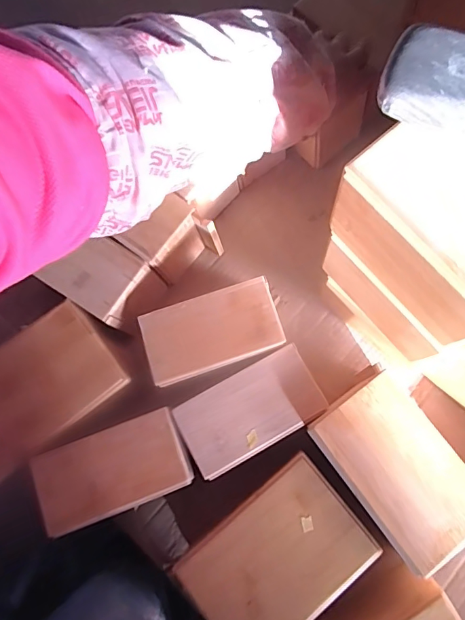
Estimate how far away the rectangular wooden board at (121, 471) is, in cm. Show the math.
Endpoints: (38, 500), (182, 443)
Physical span ≈ 15.5 cm
Apparent span = √((182 - 38)² + (500 - 443)²) = 155 px
Focal length ≈ 450 px
Distance = focal length · physical span / apparent span = 450 · 15.5 / 155 = 45.0 cm
